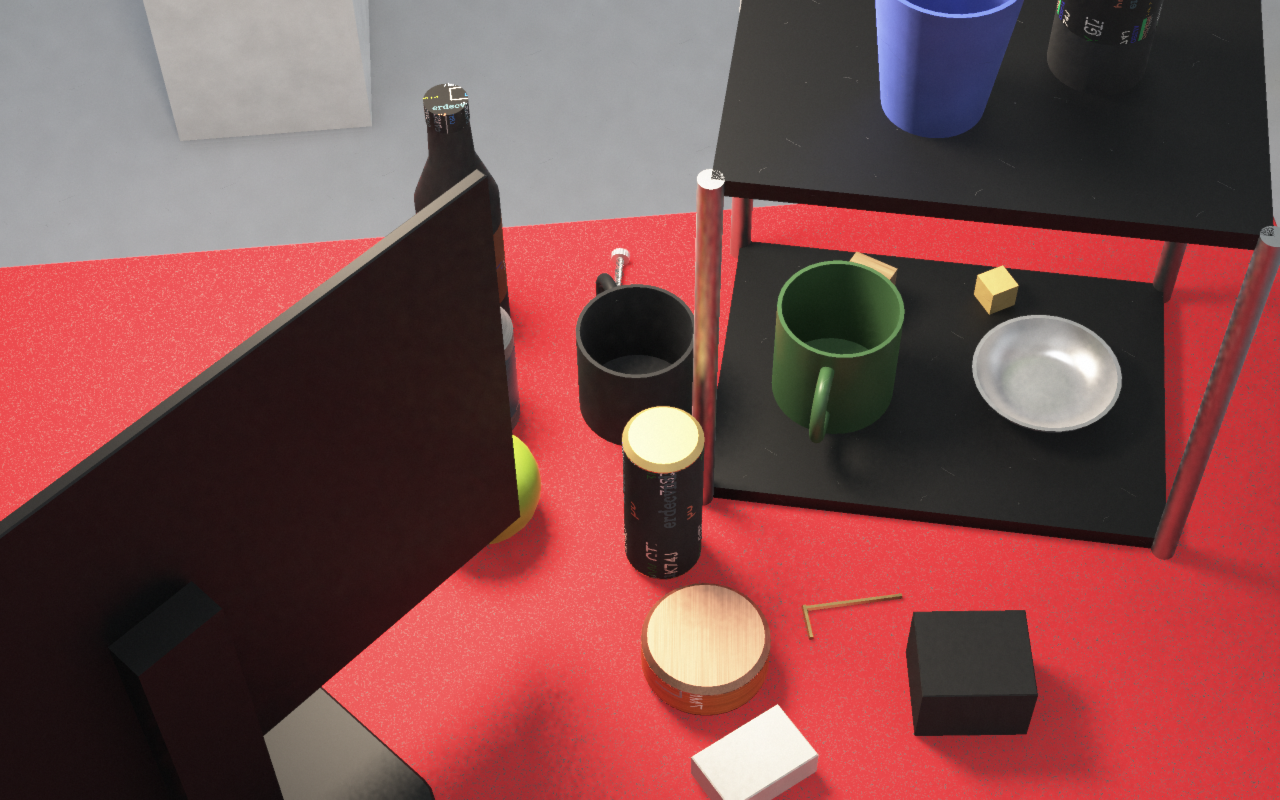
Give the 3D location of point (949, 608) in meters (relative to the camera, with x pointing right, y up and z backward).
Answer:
(0.210, -0.141, -1.381)

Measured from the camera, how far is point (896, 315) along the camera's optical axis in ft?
4.69

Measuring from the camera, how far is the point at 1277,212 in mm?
2851

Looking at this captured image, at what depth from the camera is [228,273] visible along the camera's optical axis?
5.150 ft

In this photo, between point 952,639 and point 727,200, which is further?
point 727,200

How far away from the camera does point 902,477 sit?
4.697ft

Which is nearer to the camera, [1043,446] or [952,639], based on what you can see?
[952,639]

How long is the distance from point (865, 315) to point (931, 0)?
1.054 feet

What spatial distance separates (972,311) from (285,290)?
52.2 centimetres

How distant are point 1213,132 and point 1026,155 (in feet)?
0.37

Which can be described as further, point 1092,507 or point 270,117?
point 270,117

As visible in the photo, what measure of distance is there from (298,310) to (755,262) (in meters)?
0.60

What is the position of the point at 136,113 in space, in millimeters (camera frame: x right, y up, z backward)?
(-739, 421, -2989)

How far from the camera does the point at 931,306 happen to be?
1.53 m

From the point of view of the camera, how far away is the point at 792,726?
1.30m

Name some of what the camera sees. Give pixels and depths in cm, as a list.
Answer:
- can (705, 649): 132.3 cm
- block (996, 289): 150.7 cm

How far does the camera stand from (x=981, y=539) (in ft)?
4.64

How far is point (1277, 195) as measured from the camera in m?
2.87
